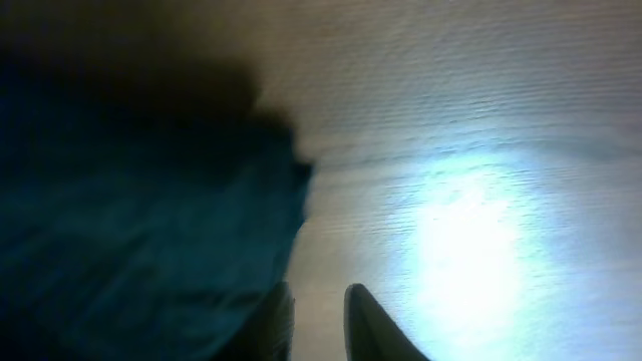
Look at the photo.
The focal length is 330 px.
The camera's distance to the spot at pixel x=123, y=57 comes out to 137mm.
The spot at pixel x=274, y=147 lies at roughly 152mm from the camera.
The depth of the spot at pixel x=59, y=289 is 183mm.
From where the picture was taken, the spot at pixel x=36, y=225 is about 164mm away.
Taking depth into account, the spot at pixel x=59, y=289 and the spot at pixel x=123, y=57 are 139mm apart.
